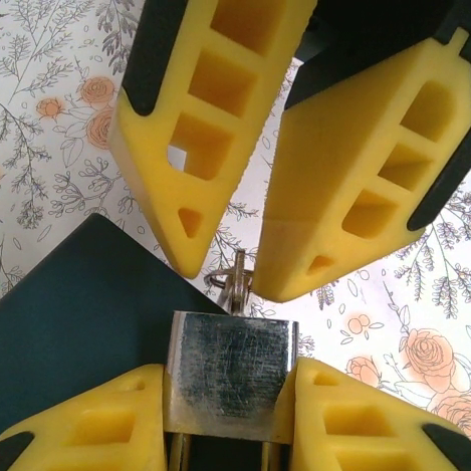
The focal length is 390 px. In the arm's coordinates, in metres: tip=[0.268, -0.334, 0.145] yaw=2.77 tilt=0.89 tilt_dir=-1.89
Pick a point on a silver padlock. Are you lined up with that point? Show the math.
Silver padlock: pixel (232, 356)
Where the gripper would land if lowered straight down: (226, 384)
Gap right in the image ≈ 0.002 m
Gap up in the image ≈ 0.005 m
Image right, in the arm's axes = (cos(yaw), sin(yaw)) = (cos(2.77), sin(2.77)) = (-0.932, 0.363)
Image up, in the arm's axes = (-sin(yaw), cos(yaw)) = (-0.363, -0.932)
Move = gap right × image right + gap up × image up = 0.002 × (-0.932, 0.363) + 0.005 × (-0.363, -0.932) = (-0.004, -0.004) m
Target = tip + move = (0.268, -0.334) + (-0.004, -0.004) = (0.264, -0.338) m
Length of the move = √((-0.004)² + (-0.004)²) = 0.006 m
Lined up (within 0.02 m)? 0.006 < 0.02, so yes
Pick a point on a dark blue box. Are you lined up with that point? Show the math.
Dark blue box: pixel (45, 341)
Where the gripper would land if lowered straight down: (226, 384)
Gap right in the image ≈ -0.047 m
Gap up in the image ≈ 0.012 m
Image right, in the arm's axes = (cos(yaw), sin(yaw)) = (cos(2.77), sin(2.77)) = (-0.932, 0.363)
Image up, in the arm's axes = (-sin(yaw), cos(yaw)) = (-0.363, -0.932)
Move = gap right × image right + gap up × image up = -0.047 × (-0.932, 0.363) + 0.012 × (-0.363, -0.932) = (0.039, -0.028) m
Target = tip + move = (0.268, -0.334) + (0.039, -0.028) = (0.307, -0.362) m
Length of the move = √(0.039² + (-0.028)²) = 0.048 m
Lined up (within 0.02 m)? 0.048 ≥ 0.02, so no
